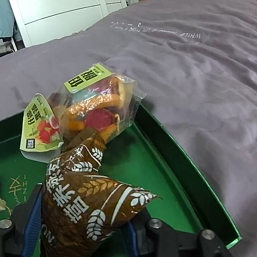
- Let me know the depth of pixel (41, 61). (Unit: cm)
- It's roughly 45.5 cm from the lens.
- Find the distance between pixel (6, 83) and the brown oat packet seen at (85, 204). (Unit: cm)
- It's about 41.9 cm.
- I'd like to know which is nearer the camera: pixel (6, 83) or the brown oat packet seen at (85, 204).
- That's the brown oat packet seen at (85, 204).
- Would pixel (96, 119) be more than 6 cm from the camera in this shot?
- yes
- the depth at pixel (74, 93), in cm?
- Estimated at 14.9 cm.
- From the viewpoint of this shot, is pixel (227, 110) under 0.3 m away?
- yes
